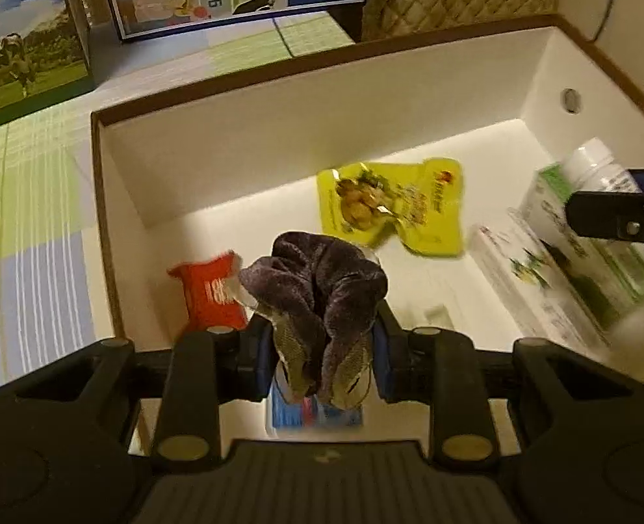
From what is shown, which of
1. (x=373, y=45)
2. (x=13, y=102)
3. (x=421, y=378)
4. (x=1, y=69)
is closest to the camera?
(x=421, y=378)

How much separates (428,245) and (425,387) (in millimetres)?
237

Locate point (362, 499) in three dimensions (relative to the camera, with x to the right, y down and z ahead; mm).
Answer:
(5, 30, 56)

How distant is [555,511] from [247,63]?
0.46 metres

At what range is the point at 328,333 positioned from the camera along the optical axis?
0.422 feet

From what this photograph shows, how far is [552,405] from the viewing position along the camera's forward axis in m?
0.07

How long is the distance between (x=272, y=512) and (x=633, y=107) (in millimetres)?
342

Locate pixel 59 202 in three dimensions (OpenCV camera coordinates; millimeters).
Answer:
(-214, -42, 353)

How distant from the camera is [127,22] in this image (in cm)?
42.9

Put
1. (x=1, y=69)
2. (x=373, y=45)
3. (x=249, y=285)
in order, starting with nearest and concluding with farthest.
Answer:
1. (x=249, y=285)
2. (x=373, y=45)
3. (x=1, y=69)

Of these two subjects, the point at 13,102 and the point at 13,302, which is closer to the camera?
the point at 13,302

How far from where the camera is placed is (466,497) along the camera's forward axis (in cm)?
5.5

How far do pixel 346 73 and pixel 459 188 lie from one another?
0.413 ft

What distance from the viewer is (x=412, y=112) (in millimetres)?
344

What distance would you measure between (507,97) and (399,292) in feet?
0.65

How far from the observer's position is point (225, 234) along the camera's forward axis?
0.34 meters

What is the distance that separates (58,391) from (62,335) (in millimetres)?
255

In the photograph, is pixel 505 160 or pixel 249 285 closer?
pixel 249 285

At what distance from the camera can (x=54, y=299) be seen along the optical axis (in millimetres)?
312

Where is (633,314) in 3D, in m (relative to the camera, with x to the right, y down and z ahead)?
(0.204, 0.042, 0.272)

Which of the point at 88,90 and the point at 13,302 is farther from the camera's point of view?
the point at 88,90

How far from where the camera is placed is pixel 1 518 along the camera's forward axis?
0.04 m

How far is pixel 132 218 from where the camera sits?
0.974 ft
